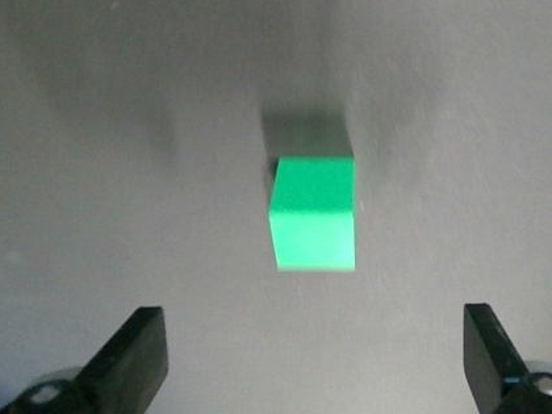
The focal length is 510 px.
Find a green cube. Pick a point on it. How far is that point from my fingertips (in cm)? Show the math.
Where the fingertips would meet: at (316, 338), depth ~ 16.4 cm
Green cube: at (313, 196), depth ~ 21.2 cm
Forward = object depth - fingertip depth = 21.2 - 16.4 = 4.8 cm
Right of the fingertips ~ -0.4 cm
Down from the fingertips ~ -4.1 cm
Total distance = sqrt(forward**2 + right**2 + down**2) = sqrt(4.8**2 + (-0.4)**2 + (-4.1)**2) = 6.3 cm
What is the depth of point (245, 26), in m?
0.191
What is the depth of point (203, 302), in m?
0.302
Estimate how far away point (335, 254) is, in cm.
21.6
